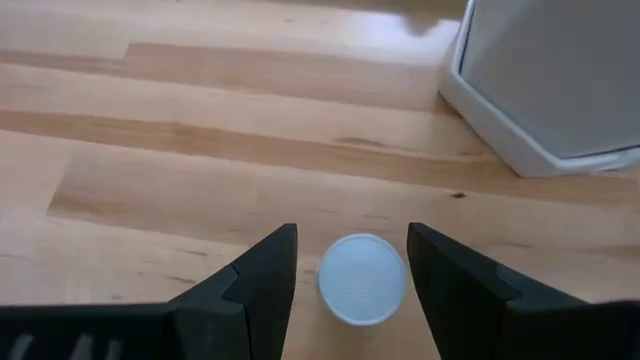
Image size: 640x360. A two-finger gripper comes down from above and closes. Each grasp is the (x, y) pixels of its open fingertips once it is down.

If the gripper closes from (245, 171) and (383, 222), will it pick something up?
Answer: No

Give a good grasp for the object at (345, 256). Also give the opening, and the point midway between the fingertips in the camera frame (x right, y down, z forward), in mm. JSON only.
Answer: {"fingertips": [[320, 229], [389, 344]], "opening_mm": 49, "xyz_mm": [10, 40, 123]}

